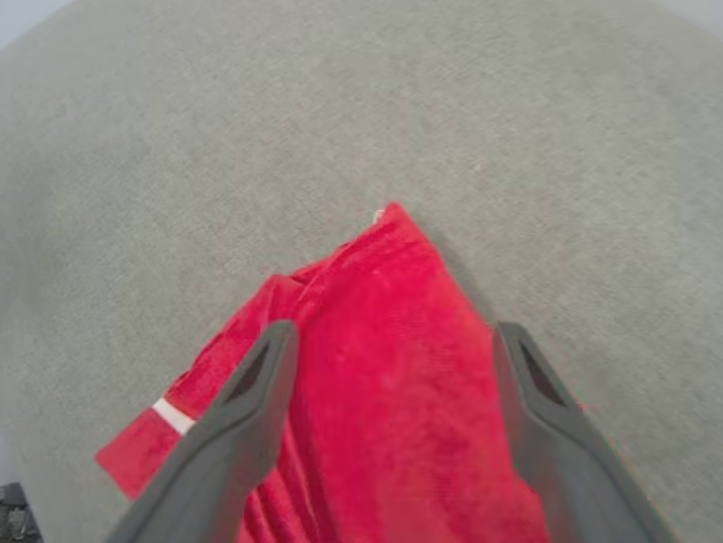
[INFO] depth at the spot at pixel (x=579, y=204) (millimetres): 250
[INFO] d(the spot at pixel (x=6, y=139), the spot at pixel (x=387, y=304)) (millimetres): 346
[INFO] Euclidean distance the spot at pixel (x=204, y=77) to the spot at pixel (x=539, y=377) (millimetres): 338
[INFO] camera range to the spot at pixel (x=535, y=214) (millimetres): 252
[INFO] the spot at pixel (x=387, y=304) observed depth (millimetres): 207
